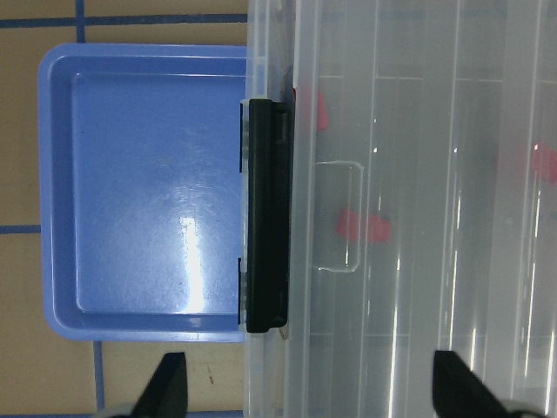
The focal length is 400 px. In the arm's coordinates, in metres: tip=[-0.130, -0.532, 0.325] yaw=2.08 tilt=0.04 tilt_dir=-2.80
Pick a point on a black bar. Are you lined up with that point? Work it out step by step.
Black bar: at (265, 213)
Going straight down, the gripper lands at: (289, 240)
Error right in the picture ≈ -0.022 m
Error up in the picture ≈ 0.044 m
Picture right, in the arm's axes = (cos(yaw), sin(yaw)) = (cos(2.08), sin(2.08)) = (-0.487, 0.873)
Picture up, in the arm's axes = (-sin(yaw), cos(yaw)) = (-0.873, -0.487)
Move = error right × picture right + error up × picture up = -0.022 × (-0.487, 0.873) + 0.044 × (-0.873, -0.487) = (-0.028, -0.041) m
Target = tip + move = (-0.130, -0.532) + (-0.028, -0.041) = (-0.158, -0.573) m
Distance to move = √((-0.028)² + (-0.041)²) = 0.050 m
Lined up (within 0.02 m)? 0.050 ≥ 0.02, so no
